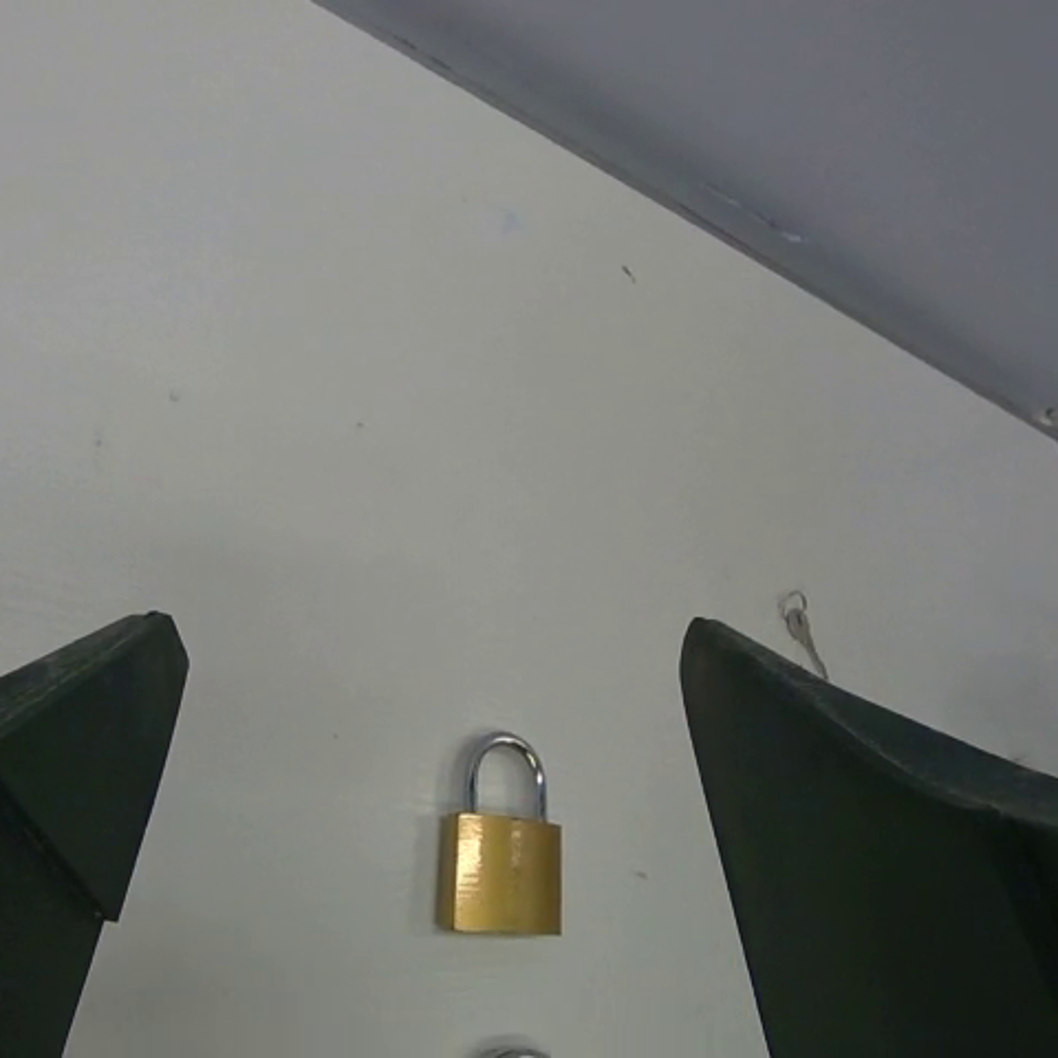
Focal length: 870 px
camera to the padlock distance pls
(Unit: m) about 0.309 m
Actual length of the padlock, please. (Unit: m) about 0.074 m
